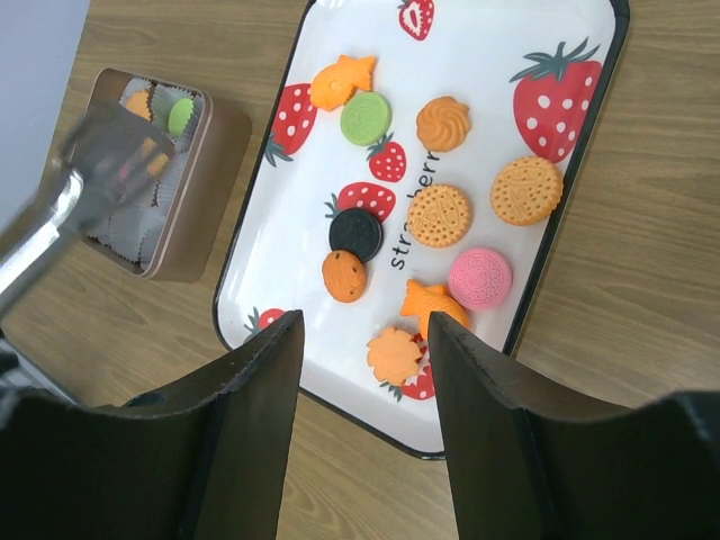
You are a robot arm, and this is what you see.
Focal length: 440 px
Relative to the gripper, how far over to the left or right is the tin box at column 215, row 191?
(1) 14.2cm to the left
(2) 14.2cm to the right
1

If the gripper moves 40cm in the direction it points, is it still short of the tin box at column 215, row 191, or not?
(1) Yes
(2) No
2

